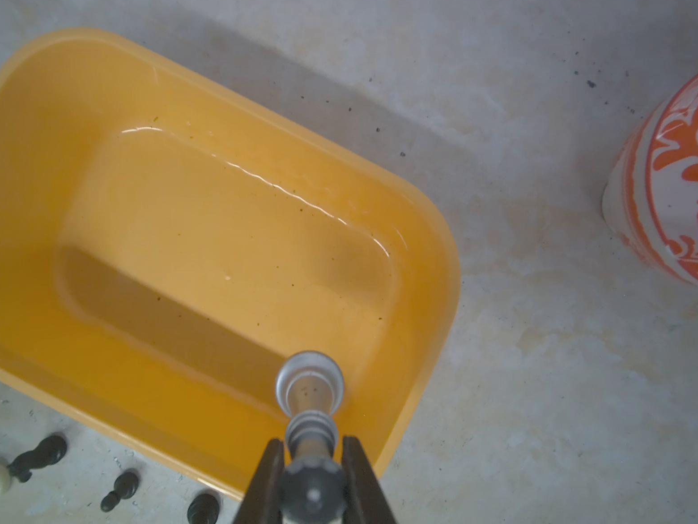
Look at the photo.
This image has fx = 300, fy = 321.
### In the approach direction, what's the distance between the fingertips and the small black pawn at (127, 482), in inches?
approx. 2.4 in

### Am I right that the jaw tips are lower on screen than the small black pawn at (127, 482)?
no

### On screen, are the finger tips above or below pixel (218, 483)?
above

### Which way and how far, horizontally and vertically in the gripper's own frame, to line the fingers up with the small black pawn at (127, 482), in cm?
left: 13.0 cm / down: 12.7 cm

